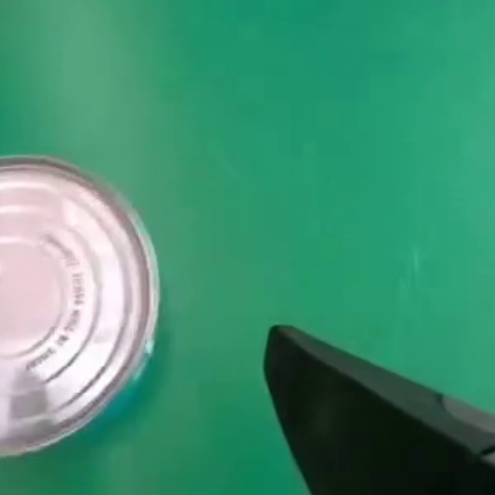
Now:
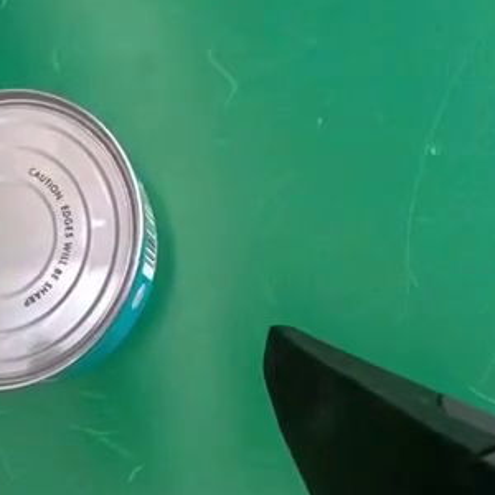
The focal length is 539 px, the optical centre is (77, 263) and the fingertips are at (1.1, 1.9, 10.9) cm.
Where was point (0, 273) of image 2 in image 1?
[4, 333]
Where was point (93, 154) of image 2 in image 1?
[107, 227]
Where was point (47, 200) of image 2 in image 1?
[58, 266]
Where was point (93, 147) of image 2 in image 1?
[108, 220]
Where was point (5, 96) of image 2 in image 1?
[23, 161]
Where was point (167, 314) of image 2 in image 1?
[158, 399]
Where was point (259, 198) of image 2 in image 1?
[257, 290]
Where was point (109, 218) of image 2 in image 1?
[119, 291]
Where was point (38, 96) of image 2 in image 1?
[57, 164]
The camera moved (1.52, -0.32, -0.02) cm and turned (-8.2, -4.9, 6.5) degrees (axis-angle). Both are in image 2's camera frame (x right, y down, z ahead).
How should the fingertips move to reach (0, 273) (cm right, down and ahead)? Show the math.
Same point in image 1: (4, 333)
Lens distortion: small
Corrected for the turn = (4, 333) rotated by (8.2, 4.9, -6.5) degrees = (55, 260)
Shift in x = 55 − 0 = 55 px
Pixels from centre = 55 − 77 = -22 px
Depth = (focal length × move right − pixels from centre × move ahead) / shift = (539 × 1.52 − (-22) × (-0.02)) / 55 = (819.28 − 0.44) / 55 = 818.84 / 55 = 14.9 cm
Right of the camera = (x − centre x) × depth / focal length = (0 − 77) × 14.9 / 539 = -2.1 cm
Down from the camera = (y − centre y) × depth / focal length = (273 − 263) × 14.9 / 539 = 0.3 cm
From the fingertips = (right, down, depth) − fingertips = (-2.1, 0.3, 14.9) − (1.1, 1.9, 10.9) = (-3.2, -1.6, 4.0) cm
Between the fingers? no
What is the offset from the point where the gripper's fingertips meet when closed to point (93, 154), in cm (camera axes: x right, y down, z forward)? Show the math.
Same point in image 1: (107, 227)
Lens distortion: small
Corrected for the turn = (107, 227) rotated by (8.2, 4.9, -6.5) degrees = (146, 142)
Shift in x = 146 − 93 = 53 px
Pixels from centre = 146 − 77 = 69 px
Depth = (focal length × move right − pixels from centre × move ahead) / shift = (539 × 1.52 − 69 × (-0.02)) / 53 = (819.28 − (-1.38)) / 53 = 820.66 / 53 = 15.5 cm
Right of the camera = (x − centre x) × depth / focal length = (93 − 77) × 15.5 / 539 = 0.5 cm
Down from the camera = (y − centre y) × depth / focal length = (154 − 263) × 15.5 / 539 = -3.1 cm
From the fingertips = (right, down, depth) − fingertips = (0.5, -3.1, 15.5) − (1.1, 1.9, 10.9) = (-0.6, -5.0, 4.6) cm
Between the fingers? no
